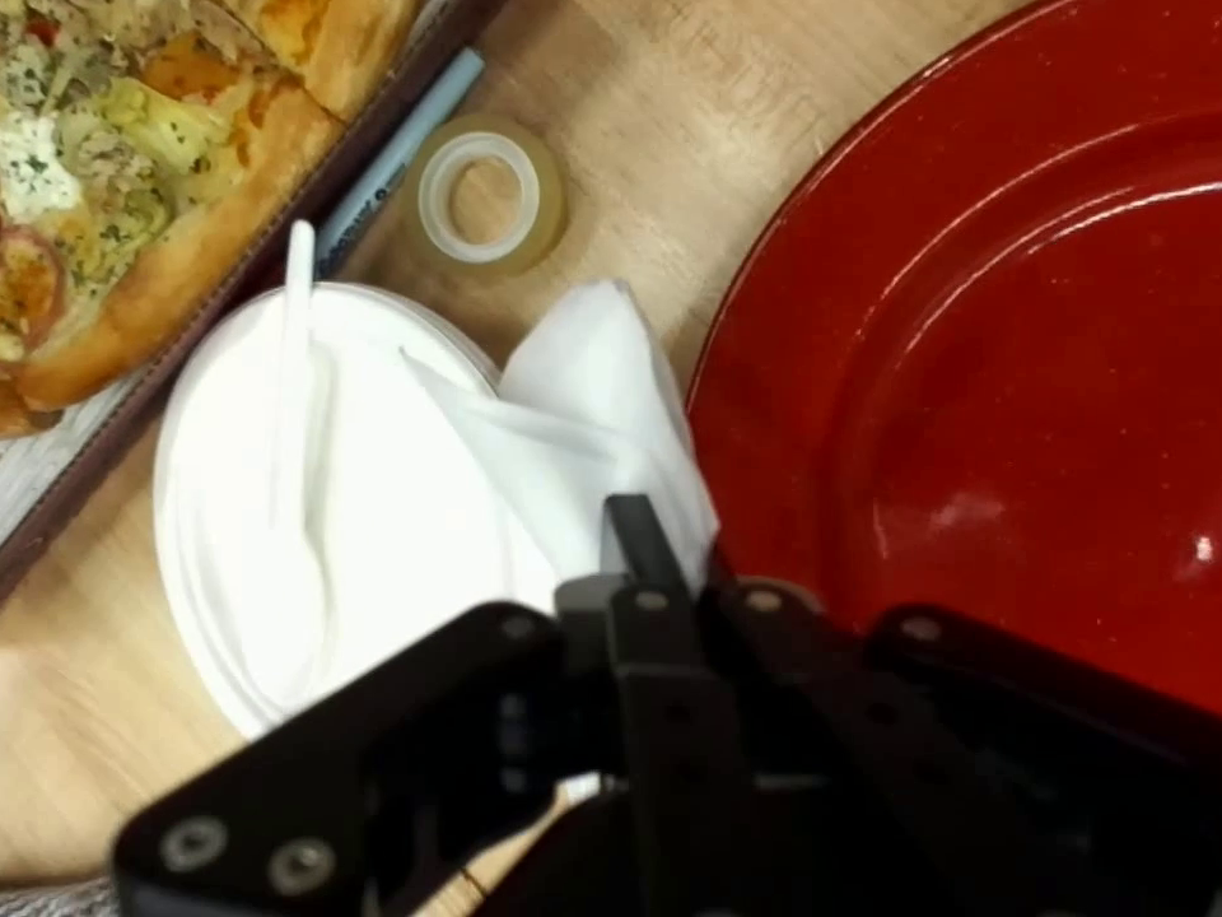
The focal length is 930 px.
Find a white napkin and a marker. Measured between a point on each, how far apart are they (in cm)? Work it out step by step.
White napkin: at (579, 434), depth ≈ 17.8 cm
Marker: at (348, 220), depth ≈ 28.4 cm
Difference across the image ≈ 9.1 cm
Depth difference = 28.4 - 17.8 = 10.6 cm
Total distance = sqrt(difference across the image^2 + depth difference^2) = sqrt(9.1^2 + 10.6^2) = 14.0 cm
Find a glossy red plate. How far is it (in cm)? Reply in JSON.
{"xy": [998, 390], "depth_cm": 24.1}
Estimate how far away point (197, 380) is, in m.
0.300
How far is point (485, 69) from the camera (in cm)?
27.3
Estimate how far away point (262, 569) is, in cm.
30.7
